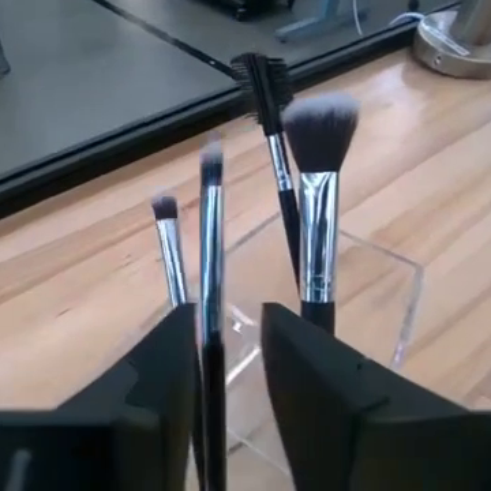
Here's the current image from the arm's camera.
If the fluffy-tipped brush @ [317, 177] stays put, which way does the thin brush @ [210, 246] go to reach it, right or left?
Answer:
Right
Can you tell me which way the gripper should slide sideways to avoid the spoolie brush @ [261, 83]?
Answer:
Left
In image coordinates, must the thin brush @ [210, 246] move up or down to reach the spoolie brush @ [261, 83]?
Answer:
Up
